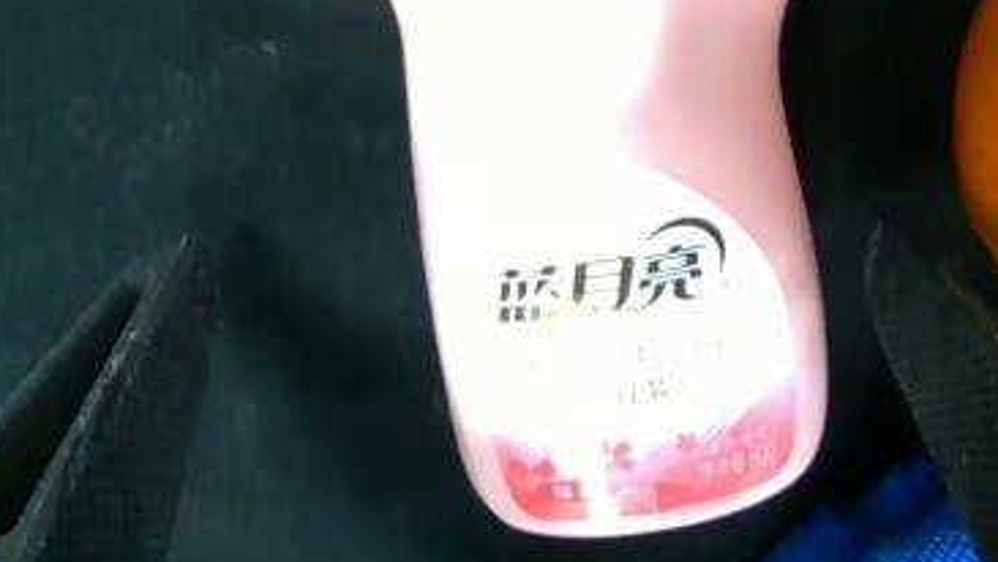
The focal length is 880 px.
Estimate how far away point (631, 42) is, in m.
0.095
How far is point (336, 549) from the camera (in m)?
0.162
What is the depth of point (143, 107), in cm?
12.5
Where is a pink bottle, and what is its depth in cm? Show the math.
Pixel: (609, 175)
Opposite edges: (414, 168), (791, 160)
Size in the image = √((791 - 414)² + (168 - 160)²) = 377 px
Real size ≈ 4.5 cm
Depth = focal length · real size / size in the image = 880 · 4.5 / 377 = 10.5 cm
